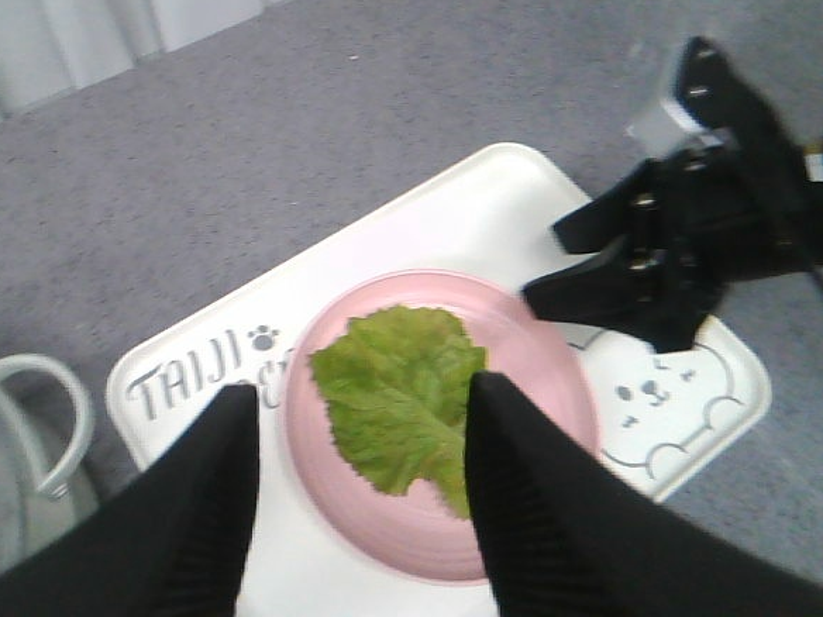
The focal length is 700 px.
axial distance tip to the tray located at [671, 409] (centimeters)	28.6
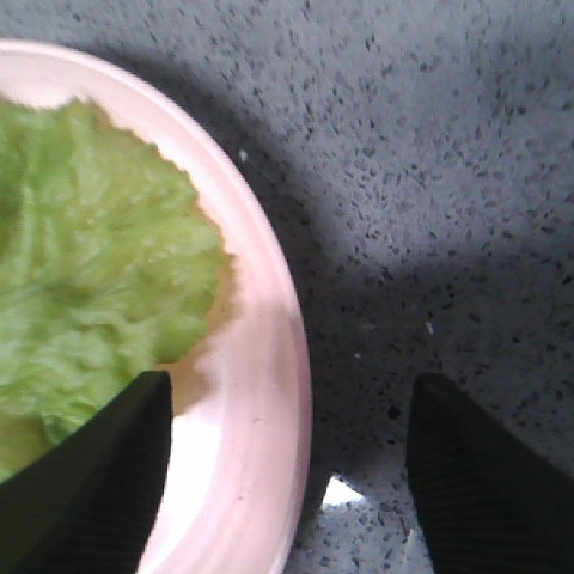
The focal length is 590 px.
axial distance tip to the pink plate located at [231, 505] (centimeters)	2.5
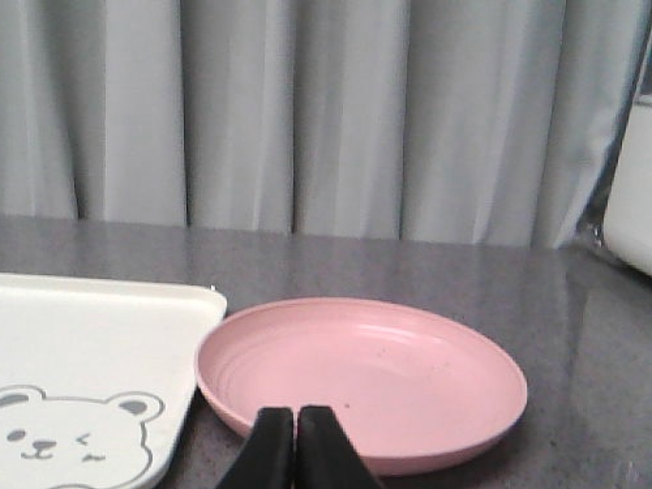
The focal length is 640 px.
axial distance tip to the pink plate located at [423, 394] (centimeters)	25.3
